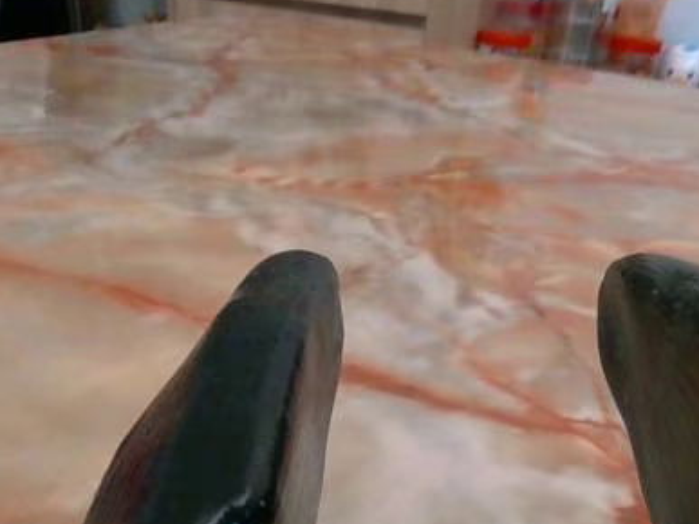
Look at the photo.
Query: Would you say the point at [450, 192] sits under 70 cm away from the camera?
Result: Yes
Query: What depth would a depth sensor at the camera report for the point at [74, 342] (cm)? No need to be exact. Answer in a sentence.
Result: The range from the camera to the point at [74, 342] is 25 cm.
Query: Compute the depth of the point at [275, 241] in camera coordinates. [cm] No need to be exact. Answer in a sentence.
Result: By my estimate, the point at [275, 241] is 34 cm from the camera.
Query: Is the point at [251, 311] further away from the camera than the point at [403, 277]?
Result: No
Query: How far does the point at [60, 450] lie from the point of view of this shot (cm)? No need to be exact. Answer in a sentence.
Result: The estimated depth of the point at [60, 450] from the camera is 20 cm.
